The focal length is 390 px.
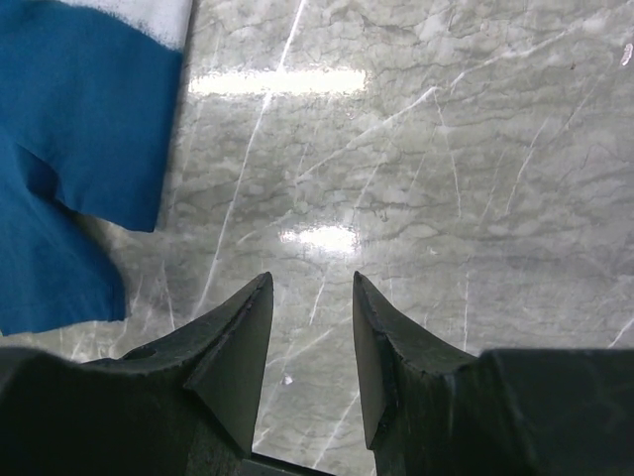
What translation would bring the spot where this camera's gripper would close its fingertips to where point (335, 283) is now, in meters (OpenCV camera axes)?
(0.012, 0.011, 0.094)

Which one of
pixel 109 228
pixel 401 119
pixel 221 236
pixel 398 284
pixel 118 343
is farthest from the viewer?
pixel 118 343

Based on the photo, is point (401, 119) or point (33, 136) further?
point (33, 136)

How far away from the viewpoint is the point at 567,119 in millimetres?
185

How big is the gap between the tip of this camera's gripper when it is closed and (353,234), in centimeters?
8.8

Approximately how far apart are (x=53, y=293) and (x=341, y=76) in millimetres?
289

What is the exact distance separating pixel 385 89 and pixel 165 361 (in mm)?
181

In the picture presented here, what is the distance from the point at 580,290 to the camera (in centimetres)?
20.2

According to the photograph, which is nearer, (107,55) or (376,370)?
(376,370)

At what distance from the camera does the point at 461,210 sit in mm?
210

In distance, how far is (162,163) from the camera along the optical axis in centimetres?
25.8

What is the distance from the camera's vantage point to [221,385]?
80mm

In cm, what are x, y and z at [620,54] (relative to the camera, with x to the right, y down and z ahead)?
(13.3, -8.2, 17.3)

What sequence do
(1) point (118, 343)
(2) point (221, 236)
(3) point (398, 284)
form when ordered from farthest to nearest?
(1) point (118, 343), (2) point (221, 236), (3) point (398, 284)

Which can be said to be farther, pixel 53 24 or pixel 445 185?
pixel 53 24

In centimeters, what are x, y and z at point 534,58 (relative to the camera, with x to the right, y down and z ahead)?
(10.0, -8.5, 18.3)

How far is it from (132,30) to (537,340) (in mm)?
303

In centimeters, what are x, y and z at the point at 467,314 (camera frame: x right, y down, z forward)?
(8.2, 4.5, 22.3)

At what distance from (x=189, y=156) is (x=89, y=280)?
13.7 centimetres

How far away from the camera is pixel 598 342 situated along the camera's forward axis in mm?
205

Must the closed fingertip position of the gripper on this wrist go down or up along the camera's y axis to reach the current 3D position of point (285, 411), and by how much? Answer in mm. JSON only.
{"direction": "down", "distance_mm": 108}

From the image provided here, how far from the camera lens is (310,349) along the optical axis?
0.855ft

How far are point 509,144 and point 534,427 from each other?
0.193 meters

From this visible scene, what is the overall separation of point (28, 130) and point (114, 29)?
0.327 ft

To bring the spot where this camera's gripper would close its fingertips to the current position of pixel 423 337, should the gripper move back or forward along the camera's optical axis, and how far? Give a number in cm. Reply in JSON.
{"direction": "back", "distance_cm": 6.2}

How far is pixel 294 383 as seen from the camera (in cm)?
27.1

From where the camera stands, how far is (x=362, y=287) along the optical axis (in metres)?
0.127
